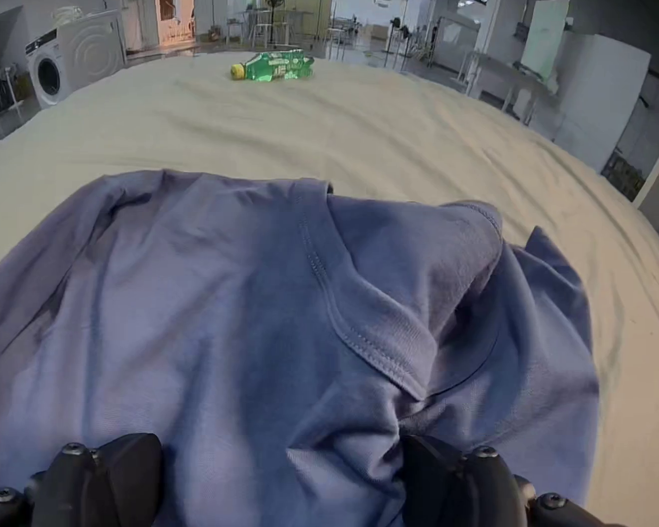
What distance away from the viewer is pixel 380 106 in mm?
378

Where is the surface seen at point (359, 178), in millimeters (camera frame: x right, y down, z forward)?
(24, -65, 214)

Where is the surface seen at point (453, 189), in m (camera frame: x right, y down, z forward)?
(0.110, -0.067, 0.236)

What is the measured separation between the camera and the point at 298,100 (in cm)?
34.0

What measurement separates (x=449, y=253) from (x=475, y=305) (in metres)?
0.046

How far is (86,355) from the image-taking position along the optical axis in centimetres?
9.2

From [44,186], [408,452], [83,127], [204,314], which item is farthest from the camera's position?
[83,127]

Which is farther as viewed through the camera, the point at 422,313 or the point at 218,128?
the point at 218,128

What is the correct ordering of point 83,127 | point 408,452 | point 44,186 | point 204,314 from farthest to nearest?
point 83,127 > point 44,186 > point 204,314 > point 408,452

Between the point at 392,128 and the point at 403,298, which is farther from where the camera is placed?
the point at 392,128

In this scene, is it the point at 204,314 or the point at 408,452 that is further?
the point at 204,314

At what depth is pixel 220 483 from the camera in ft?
0.241

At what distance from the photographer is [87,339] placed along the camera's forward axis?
9.6cm

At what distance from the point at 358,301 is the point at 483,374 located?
0.076 meters

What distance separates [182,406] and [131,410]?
0.023 metres

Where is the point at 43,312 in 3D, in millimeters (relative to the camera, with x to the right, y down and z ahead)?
(-157, 20, 100)

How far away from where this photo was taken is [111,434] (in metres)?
0.074

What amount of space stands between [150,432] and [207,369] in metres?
0.036

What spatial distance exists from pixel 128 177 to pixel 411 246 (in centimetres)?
16.8

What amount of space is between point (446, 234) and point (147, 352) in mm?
138

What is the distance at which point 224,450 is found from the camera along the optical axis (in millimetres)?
82

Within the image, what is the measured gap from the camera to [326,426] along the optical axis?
0.275ft

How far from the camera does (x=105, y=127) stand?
0.260 meters
